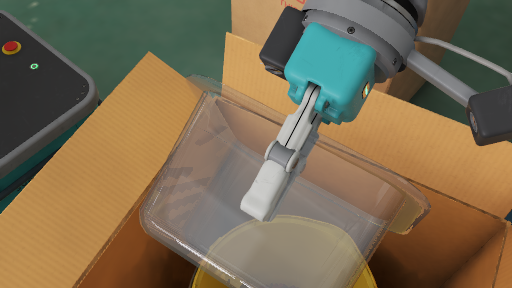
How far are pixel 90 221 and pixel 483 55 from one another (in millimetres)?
1514

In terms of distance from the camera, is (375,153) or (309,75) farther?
(375,153)

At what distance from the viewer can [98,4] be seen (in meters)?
1.788

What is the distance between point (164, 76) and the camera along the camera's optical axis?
0.755 m

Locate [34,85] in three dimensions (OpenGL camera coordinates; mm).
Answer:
(-548, 145, -1213)

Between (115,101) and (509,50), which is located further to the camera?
(509,50)

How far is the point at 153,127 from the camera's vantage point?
71.8 cm

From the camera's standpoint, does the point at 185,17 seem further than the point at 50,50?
Yes

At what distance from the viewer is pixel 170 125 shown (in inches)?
28.73

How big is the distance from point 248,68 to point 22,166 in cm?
71.6

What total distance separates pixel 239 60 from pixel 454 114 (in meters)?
1.059

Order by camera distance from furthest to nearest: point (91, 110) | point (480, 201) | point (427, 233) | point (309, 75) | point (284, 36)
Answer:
point (91, 110) > point (427, 233) > point (480, 201) > point (284, 36) > point (309, 75)

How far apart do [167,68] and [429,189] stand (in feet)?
1.412

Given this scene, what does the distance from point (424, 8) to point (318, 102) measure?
79 millimetres

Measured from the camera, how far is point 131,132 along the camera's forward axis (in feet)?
2.302

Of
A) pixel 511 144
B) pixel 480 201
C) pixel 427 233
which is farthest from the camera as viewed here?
pixel 427 233

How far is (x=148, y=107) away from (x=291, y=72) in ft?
1.620

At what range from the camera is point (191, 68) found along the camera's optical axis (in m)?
1.624

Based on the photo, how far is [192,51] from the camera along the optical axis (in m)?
1.668

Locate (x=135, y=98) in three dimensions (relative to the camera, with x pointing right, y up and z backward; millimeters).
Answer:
(-178, 67, -723)

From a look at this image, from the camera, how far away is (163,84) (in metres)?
0.749

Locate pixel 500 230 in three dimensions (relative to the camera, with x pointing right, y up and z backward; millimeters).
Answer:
(343, -121, -687)

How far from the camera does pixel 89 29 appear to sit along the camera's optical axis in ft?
5.623
